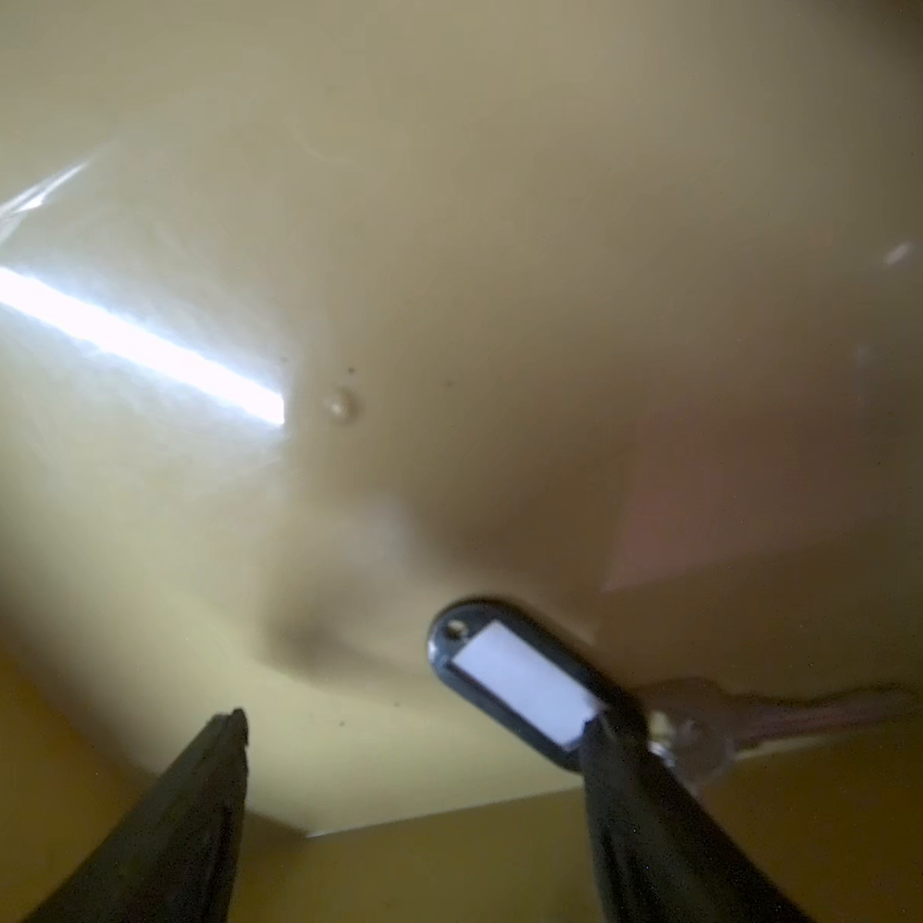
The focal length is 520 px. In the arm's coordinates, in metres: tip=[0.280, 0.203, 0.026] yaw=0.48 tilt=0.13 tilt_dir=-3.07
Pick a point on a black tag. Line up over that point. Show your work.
Black tag: pixel (524, 687)
Spot straight below the gripper: (417, 682)
Offset right in the image ≈ 0.021 m
Offset up in the image ≈ 0.006 m
Image right, in the arm's axes = (cos(yaw), sin(yaw)) = (cos(0.48), sin(0.48)) = (0.887, 0.462)
Image up, in the arm's axes = (-sin(yaw), cos(yaw)) = (-0.462, 0.887)
Move = offset right × image right + offset up × image up = 0.021 × (0.887, 0.462) + 0.006 × (-0.462, 0.887) = (0.016, 0.015) m
Target = tip + move = (0.280, 0.203) + (0.016, 0.015) = (0.296, 0.218) m
Length of the move = √(0.016² + 0.015²) = 0.022 m
Lined up already (within 0.02 m)? 0.022 ≥ 0.02, so no
